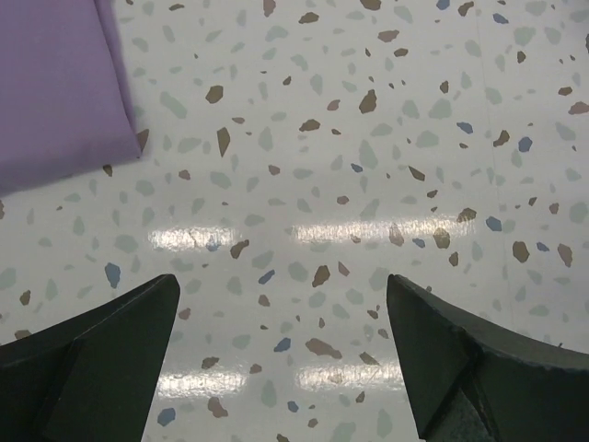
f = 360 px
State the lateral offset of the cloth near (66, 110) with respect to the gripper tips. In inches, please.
8 in left
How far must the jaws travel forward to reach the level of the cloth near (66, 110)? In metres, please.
0.21 m
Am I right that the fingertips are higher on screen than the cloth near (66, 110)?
no
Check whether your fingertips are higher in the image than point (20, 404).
yes
